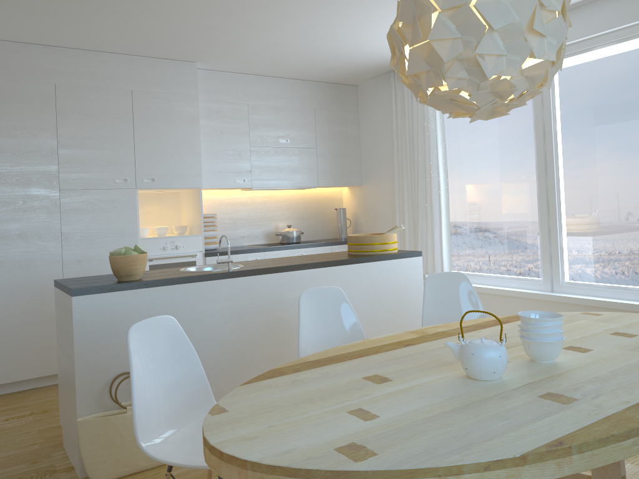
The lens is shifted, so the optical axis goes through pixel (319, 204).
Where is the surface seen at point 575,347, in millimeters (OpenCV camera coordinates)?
(954, 533, 2058)

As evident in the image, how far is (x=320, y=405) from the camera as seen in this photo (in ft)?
5.17

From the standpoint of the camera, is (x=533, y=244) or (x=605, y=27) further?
(x=533, y=244)

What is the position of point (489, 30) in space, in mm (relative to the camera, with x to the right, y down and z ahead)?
(531, -545, 1724)

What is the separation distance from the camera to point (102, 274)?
4.56 m

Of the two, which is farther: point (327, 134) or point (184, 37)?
point (327, 134)

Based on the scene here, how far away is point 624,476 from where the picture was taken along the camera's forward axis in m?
2.23

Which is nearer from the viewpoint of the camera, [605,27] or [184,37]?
[605,27]

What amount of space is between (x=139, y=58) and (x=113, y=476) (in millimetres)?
3369

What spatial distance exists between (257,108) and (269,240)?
1.45m

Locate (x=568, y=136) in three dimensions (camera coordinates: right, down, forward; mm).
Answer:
(1933, -527, 4293)

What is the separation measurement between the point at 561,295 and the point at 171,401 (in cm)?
324

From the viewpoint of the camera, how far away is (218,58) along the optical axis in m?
5.00

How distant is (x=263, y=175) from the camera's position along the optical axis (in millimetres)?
5639

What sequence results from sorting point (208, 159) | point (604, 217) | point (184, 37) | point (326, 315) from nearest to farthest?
point (326, 315), point (604, 217), point (184, 37), point (208, 159)

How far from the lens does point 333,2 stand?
3.77 meters

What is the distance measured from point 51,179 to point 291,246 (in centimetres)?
228

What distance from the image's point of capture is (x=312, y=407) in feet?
5.12

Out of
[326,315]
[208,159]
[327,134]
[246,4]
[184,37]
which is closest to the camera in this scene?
[326,315]

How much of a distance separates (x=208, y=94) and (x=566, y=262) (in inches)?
139

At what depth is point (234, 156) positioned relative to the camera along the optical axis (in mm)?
5471

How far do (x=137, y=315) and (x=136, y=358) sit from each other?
3.26 feet

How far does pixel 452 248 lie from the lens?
210 inches
